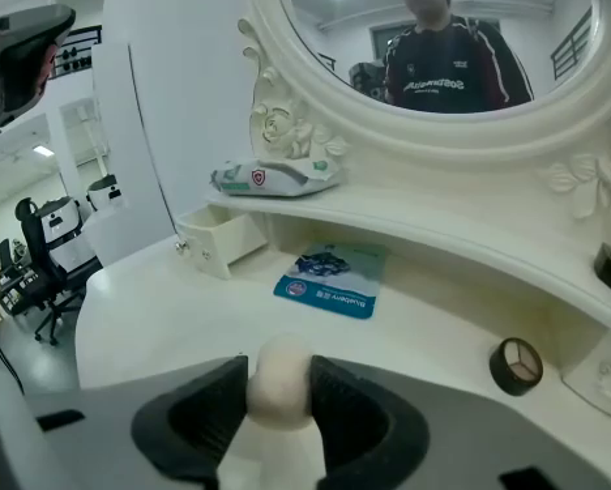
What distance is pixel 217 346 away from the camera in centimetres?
16.3

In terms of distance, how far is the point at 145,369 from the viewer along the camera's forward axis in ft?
0.439

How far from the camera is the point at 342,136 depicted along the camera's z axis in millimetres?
265

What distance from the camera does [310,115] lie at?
0.918 feet

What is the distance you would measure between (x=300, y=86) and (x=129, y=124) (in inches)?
53.21

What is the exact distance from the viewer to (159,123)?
2.401ft

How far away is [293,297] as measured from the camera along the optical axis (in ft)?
0.710

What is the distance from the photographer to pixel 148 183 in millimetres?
1060

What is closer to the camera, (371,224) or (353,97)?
(371,224)

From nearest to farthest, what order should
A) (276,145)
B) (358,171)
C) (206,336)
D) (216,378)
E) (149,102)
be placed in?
1. (216,378)
2. (206,336)
3. (358,171)
4. (276,145)
5. (149,102)

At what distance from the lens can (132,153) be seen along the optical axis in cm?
92.9

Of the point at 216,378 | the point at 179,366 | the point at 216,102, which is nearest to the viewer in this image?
the point at 216,378

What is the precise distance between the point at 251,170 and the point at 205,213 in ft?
0.543

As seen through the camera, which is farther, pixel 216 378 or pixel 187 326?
pixel 187 326

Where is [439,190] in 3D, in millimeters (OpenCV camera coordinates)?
(163, -68, 218)

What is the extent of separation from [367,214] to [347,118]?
0.148m

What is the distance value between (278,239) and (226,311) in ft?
0.467

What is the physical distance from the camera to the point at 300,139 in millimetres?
307

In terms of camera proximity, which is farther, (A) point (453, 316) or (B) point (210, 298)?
(B) point (210, 298)

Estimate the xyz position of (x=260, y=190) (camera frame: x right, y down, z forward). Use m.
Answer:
(-0.055, -0.070, 0.240)

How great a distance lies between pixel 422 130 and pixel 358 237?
0.169 metres

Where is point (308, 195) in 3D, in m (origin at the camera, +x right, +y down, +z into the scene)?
(0.005, -0.064, 0.253)

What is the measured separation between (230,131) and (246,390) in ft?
1.737
